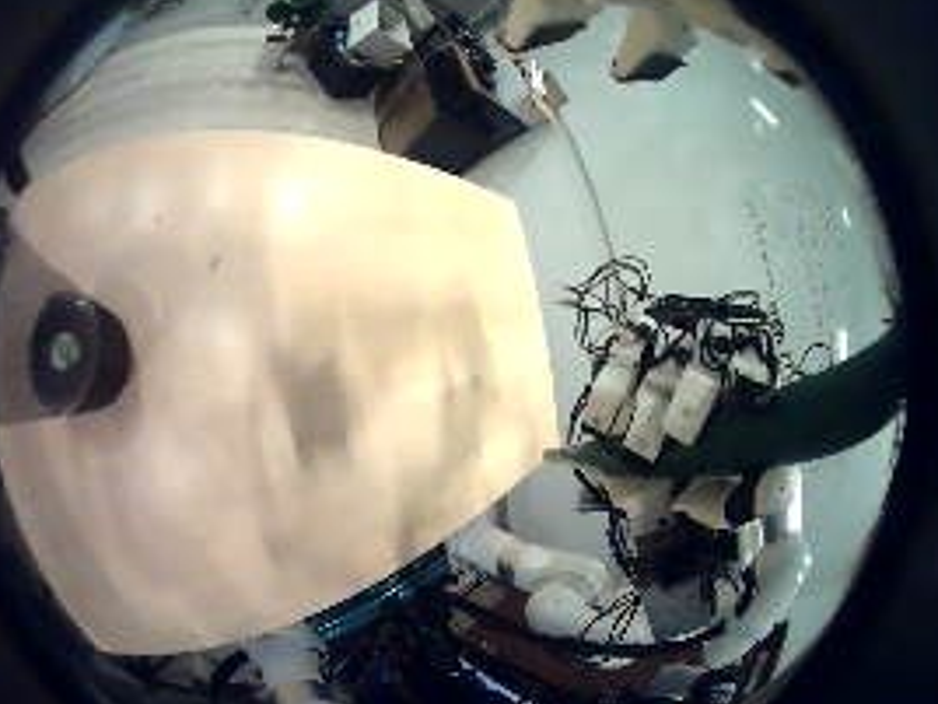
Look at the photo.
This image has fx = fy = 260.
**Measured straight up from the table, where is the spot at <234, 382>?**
0.0 cm

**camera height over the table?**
35.9 cm

